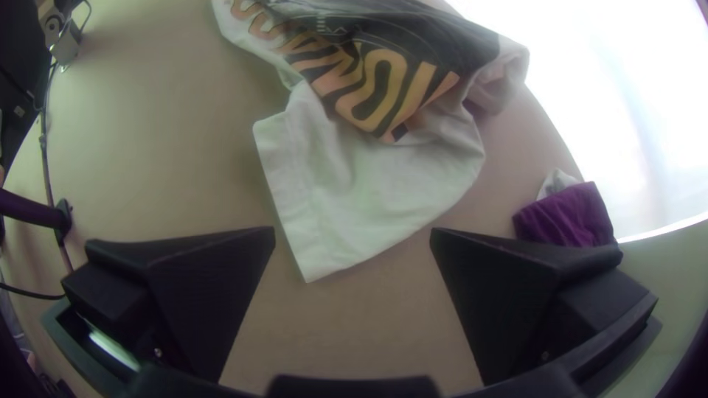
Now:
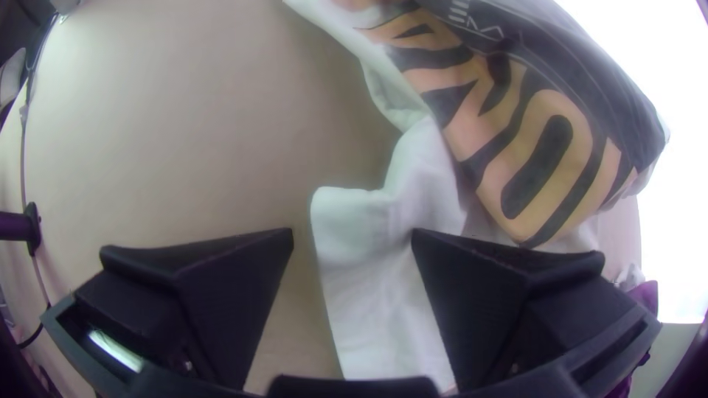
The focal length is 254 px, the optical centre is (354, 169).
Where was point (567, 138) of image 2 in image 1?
[388, 70]
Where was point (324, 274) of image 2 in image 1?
[263, 160]
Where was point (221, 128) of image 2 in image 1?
[206, 113]
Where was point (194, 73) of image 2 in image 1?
[186, 88]
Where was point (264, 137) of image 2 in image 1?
[229, 112]
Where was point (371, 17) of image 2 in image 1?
[279, 41]
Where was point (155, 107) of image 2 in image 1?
[165, 109]
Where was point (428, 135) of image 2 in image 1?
[303, 87]
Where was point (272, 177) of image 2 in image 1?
[235, 130]
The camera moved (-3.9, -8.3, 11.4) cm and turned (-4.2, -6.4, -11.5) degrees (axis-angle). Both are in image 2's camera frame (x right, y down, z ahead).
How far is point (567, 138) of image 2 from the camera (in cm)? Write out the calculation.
Same point in image 1: (388, 70)
Lens distortion: too large to triangulate
Estimated depth ≈ 10.2 cm
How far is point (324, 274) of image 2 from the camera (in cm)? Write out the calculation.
Same point in image 1: (263, 160)
Lens distortion: too large to triangulate
Estimated depth ≈ 10.9 cm
